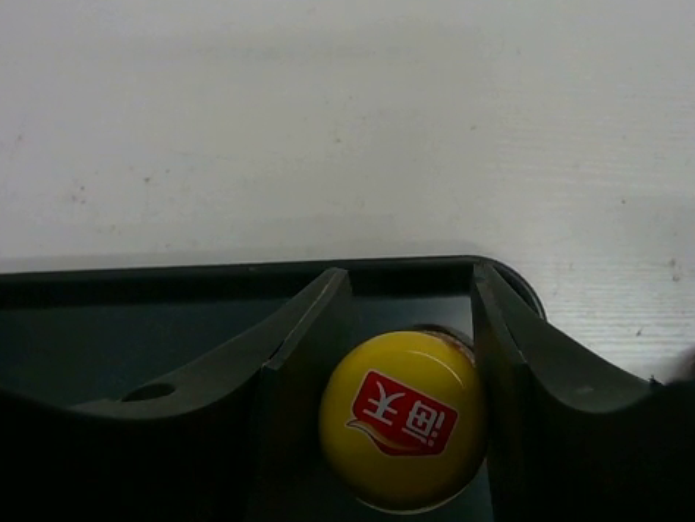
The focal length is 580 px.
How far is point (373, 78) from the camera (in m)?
0.350
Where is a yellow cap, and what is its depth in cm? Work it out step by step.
Position in the image: (402, 418)
Edges: (402, 330), (402, 511)
Span in the image = 511 - 330 = 181 px
Real span ~ 3.1 cm
Depth = focal length * real span / span in the image = 580 * 3.1 / 181 = 9.9 cm
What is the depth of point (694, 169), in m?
0.320
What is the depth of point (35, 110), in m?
0.358
